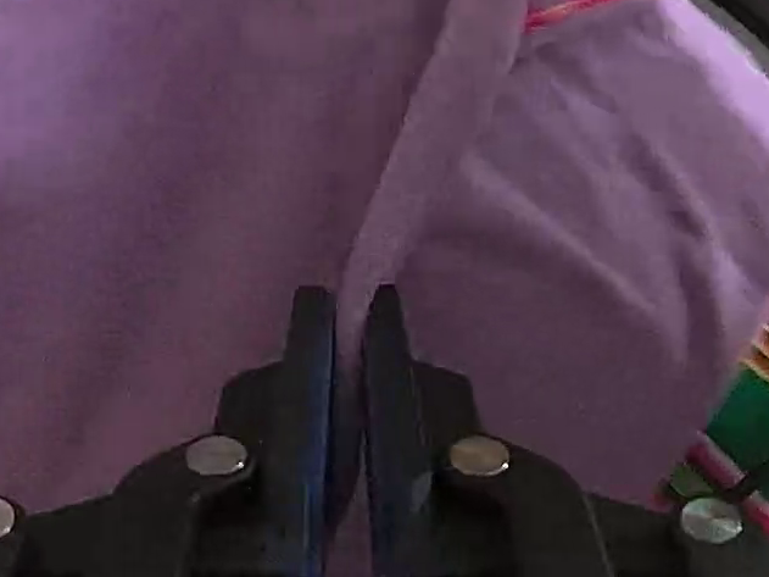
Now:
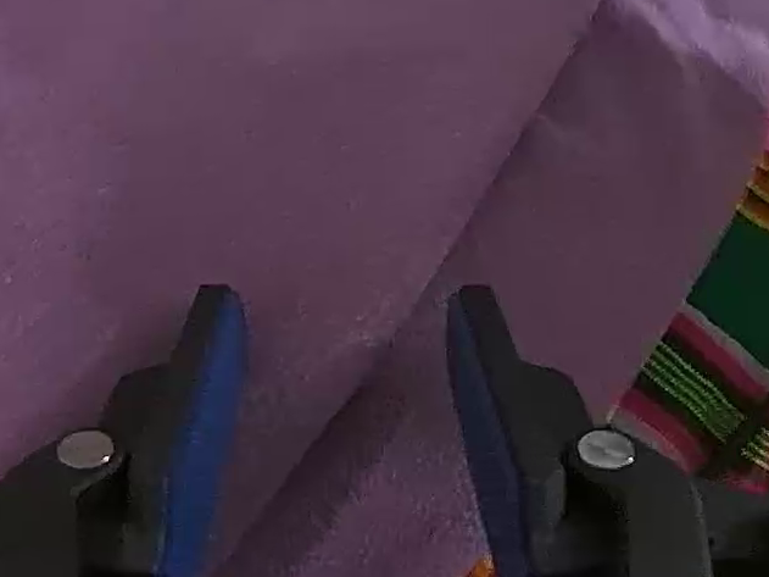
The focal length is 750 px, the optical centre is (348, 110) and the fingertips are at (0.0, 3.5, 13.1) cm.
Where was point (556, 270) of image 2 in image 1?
[611, 396]
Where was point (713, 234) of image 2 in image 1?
[727, 378]
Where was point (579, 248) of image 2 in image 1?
[629, 381]
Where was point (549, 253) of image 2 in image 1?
[607, 382]
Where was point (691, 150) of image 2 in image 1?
[716, 311]
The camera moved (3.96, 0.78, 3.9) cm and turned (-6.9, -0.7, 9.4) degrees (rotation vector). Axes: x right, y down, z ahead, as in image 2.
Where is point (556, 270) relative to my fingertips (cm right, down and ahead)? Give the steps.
In image 1: (611, 396)
Lens distortion: too large to triangulate
Estimated depth ~ 15.0 cm
Right of the camera ~ 4.3 cm
Down from the camera ~ 3.3 cm
Offset = (right, down, depth) - fingertips = (4.3, 3.3, 15.0) - (0.0, 3.5, 13.1) = (4.3, -0.2, 1.9) cm
Is that point where the fingertips would close? no
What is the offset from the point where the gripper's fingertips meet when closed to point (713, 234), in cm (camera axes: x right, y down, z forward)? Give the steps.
In image 1: (727, 378)
Lens distortion: too large to triangulate
Estimated depth ~ 16.1 cm
Right of the camera ~ 8.6 cm
Down from the camera ~ 3.0 cm
Offset = (right, down, depth) - fingertips = (8.6, 3.0, 16.1) - (0.0, 3.5, 13.1) = (8.6, -0.5, 3.0) cm
Is that point where the fingertips would close? no
